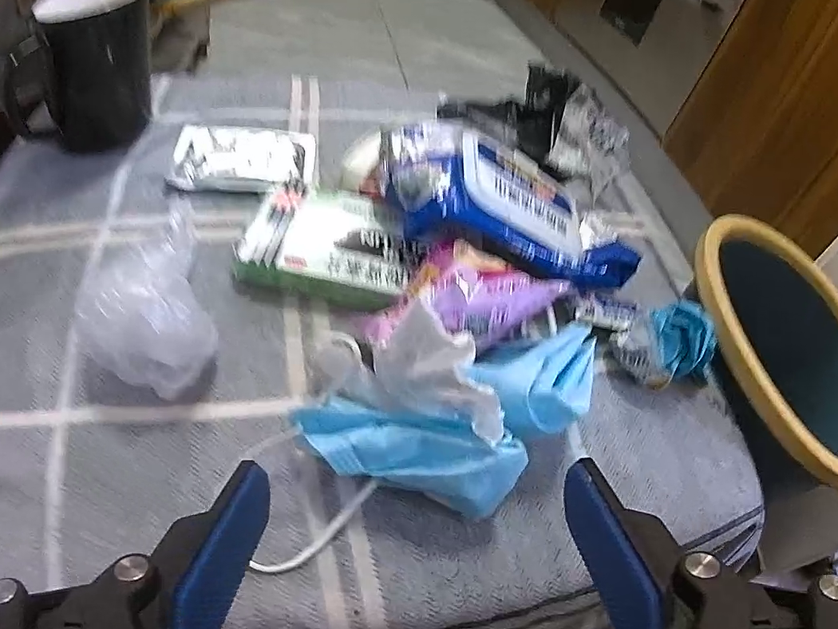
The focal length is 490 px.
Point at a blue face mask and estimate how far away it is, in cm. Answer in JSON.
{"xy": [434, 456], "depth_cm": 17.4}
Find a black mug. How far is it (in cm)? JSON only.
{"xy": [88, 42], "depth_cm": 20.4}
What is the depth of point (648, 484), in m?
0.231
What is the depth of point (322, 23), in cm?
97.6
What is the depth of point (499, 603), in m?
0.185
